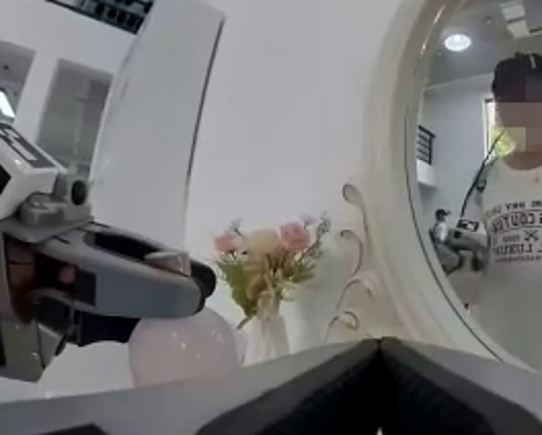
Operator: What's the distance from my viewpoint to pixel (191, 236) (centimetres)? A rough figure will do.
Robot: Approximately 101 centimetres.
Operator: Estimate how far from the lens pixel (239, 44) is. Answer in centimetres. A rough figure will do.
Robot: 92 centimetres.
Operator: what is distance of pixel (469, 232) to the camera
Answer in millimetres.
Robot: Roughly 298 millimetres.
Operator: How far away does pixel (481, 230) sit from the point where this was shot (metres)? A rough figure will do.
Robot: The camera is 0.29 metres from pixel (481, 230).
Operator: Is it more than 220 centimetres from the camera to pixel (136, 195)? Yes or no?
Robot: No.
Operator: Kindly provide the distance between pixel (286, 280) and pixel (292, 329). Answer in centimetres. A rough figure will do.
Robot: Roughly 12 centimetres in a straight line.
